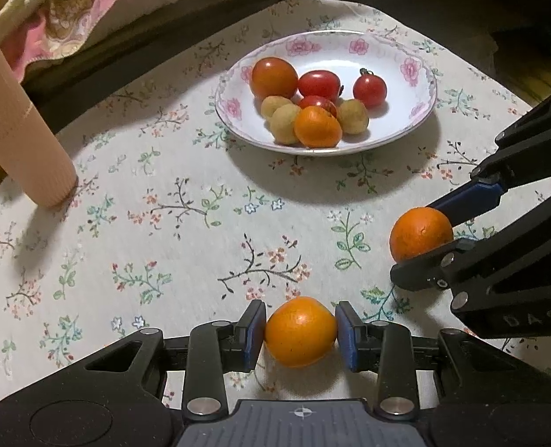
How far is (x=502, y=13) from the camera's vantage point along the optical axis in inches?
19.53

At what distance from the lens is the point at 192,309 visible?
0.194 meters

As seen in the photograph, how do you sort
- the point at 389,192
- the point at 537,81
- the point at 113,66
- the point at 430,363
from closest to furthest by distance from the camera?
the point at 430,363, the point at 389,192, the point at 113,66, the point at 537,81

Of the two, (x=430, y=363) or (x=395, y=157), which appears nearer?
(x=430, y=363)

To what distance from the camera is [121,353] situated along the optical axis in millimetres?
82

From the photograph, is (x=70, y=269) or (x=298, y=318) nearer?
(x=298, y=318)

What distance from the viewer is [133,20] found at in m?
0.303

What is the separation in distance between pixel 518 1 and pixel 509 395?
0.889 m

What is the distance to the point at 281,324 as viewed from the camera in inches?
5.56

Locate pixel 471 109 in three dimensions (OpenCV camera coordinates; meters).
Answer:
(0.175, -0.105, 0.245)

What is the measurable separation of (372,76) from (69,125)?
337mm

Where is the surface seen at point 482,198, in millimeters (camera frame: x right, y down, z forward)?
(102, -13, 139)

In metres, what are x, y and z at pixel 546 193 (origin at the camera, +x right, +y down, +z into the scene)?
(0.206, -0.025, 0.187)

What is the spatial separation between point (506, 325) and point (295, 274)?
13.1 centimetres

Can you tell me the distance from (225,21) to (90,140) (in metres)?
0.208

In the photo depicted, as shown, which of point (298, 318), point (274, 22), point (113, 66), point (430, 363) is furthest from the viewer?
point (274, 22)

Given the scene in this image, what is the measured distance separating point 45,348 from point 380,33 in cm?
46.4

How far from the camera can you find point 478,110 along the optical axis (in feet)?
0.801

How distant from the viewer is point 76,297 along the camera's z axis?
0.694ft

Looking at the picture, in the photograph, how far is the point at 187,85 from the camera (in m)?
0.340

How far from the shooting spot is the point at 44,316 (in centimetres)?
20.5

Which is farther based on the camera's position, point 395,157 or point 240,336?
point 395,157

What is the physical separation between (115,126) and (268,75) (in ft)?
0.626
